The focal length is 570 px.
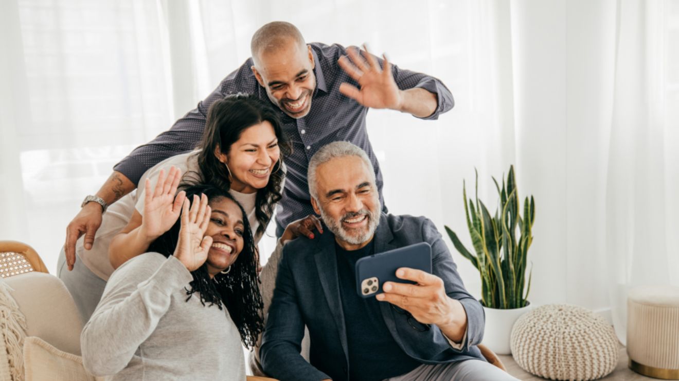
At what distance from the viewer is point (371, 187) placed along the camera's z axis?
2.05 meters

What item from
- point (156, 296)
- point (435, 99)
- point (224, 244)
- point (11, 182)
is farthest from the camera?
point (11, 182)

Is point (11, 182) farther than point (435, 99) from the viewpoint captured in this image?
Yes

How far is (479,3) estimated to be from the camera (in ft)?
12.2

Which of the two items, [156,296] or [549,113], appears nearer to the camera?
[156,296]

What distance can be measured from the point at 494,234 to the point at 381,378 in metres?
1.63

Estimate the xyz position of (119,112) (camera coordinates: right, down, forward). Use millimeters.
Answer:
(-1150, -406, 2949)

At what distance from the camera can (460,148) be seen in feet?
12.6

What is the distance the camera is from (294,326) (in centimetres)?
201

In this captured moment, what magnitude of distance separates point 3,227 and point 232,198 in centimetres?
160

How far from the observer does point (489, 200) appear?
3895 mm

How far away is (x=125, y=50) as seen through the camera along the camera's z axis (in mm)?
2926

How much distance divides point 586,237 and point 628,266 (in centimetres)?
32

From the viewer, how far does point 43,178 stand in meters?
2.85

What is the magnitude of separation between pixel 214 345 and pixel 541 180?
284 cm

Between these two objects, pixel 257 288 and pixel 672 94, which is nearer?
pixel 257 288

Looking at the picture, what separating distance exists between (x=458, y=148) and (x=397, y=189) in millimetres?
515

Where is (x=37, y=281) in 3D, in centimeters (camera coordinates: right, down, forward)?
(-100, 30, 187)

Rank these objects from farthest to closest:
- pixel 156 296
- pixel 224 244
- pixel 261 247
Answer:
pixel 261 247 > pixel 224 244 > pixel 156 296

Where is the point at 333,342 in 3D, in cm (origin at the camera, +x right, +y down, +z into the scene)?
(-2, 54, 201)

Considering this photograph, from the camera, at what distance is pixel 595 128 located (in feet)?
12.5

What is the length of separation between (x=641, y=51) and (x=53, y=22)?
134 inches

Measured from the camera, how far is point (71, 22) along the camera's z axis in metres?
2.80
